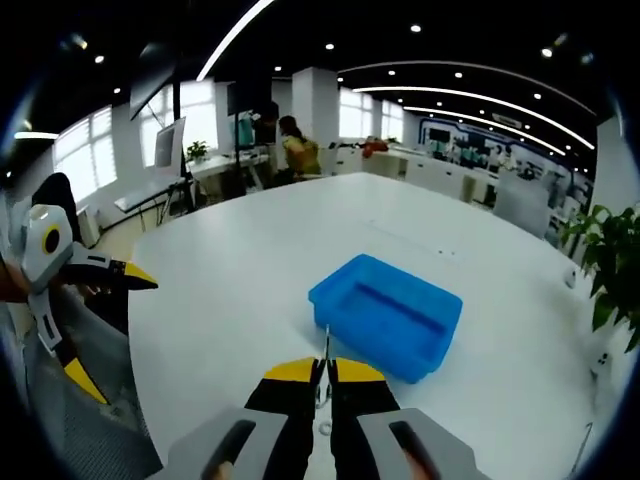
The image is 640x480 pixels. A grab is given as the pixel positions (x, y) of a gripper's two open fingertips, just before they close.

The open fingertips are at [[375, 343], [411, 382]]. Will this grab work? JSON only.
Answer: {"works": false, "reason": "too_narrow"}

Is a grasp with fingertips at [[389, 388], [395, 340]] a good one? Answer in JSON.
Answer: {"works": true}

